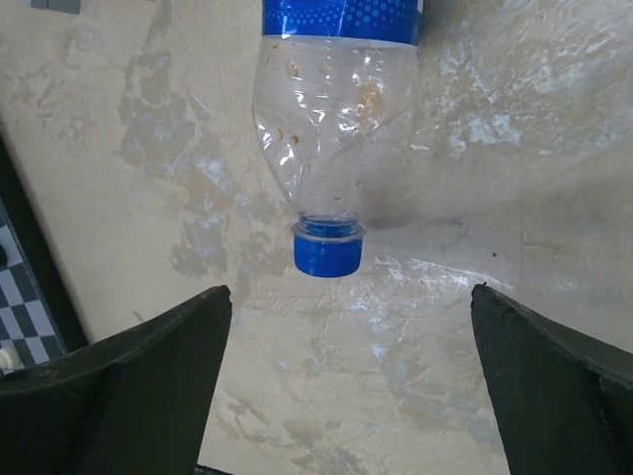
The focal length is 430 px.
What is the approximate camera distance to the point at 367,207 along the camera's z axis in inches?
8.38

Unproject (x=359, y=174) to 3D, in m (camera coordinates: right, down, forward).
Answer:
(0.017, -0.024, 0.167)

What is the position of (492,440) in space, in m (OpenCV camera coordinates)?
(0.089, 0.103, 0.209)

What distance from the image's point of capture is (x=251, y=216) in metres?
0.260

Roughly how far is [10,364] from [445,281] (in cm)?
50.6

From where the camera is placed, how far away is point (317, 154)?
0.161 m

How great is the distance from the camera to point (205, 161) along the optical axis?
269 mm

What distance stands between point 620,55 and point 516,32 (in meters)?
0.037

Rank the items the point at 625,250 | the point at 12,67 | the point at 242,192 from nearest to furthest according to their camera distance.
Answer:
1. the point at 625,250
2. the point at 242,192
3. the point at 12,67

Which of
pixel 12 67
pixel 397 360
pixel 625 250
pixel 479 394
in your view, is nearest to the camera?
pixel 625 250

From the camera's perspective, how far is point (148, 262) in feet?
1.097

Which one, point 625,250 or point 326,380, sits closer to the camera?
point 625,250

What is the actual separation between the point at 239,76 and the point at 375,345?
0.537 feet

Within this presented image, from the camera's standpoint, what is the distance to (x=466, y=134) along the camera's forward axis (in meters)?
0.176

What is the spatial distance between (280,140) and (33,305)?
37.7 cm

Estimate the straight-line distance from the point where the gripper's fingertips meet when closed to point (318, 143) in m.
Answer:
0.064

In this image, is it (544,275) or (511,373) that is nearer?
(511,373)

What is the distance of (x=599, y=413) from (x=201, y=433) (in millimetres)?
103

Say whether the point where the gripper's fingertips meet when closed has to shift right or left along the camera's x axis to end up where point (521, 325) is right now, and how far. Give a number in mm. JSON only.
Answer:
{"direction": "right", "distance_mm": 39}

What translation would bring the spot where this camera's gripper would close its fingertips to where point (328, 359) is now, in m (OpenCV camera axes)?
(-0.003, 0.045, 0.110)

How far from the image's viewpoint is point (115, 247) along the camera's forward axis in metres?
0.355

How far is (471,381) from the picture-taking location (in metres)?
0.206

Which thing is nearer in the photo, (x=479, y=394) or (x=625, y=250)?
(x=625, y=250)

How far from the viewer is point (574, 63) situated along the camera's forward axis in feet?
0.483

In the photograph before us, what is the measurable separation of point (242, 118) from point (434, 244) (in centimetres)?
12.7

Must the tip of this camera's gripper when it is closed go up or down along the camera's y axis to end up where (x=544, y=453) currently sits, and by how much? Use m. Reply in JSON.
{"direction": "down", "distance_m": 0.018}

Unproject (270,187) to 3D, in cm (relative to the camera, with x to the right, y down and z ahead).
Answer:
(-2.5, -2.8, 24.5)
